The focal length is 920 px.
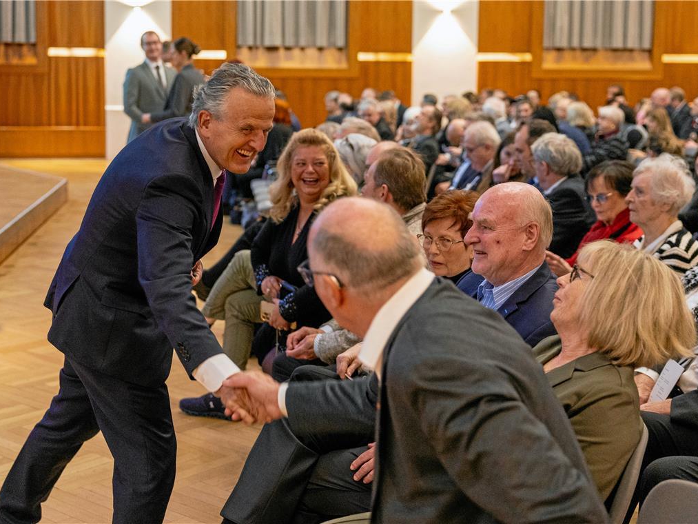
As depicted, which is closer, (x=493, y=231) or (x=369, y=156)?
(x=493, y=231)

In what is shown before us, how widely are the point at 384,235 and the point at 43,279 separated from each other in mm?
5831

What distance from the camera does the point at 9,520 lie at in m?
2.71

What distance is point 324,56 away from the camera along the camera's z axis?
16.0 meters

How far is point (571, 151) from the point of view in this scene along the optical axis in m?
4.97

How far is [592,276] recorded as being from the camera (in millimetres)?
2188

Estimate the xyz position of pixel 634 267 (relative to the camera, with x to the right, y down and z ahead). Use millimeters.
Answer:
(668, 14, 2139)

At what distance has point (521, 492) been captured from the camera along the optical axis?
135cm

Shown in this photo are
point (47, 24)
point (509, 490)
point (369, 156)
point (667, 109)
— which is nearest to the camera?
point (509, 490)

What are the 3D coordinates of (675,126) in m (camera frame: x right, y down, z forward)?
(4.32, -1.79, 12.10)

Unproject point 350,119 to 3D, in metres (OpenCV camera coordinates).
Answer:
(0.01, -1.00, 6.44)

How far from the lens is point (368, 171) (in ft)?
12.7

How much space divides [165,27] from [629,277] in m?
14.1

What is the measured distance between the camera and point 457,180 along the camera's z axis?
21.8 feet

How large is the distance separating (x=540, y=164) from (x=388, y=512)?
3.76 metres

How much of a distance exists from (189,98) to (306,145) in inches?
189

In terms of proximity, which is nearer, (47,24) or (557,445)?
(557,445)

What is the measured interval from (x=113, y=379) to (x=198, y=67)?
1349 centimetres

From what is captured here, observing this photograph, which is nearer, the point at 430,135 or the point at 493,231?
the point at 493,231

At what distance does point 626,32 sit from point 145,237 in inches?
598

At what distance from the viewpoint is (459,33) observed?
1598 centimetres

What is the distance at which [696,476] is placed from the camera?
244 centimetres

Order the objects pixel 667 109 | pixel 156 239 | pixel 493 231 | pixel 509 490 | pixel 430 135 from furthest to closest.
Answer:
pixel 667 109 → pixel 430 135 → pixel 493 231 → pixel 156 239 → pixel 509 490
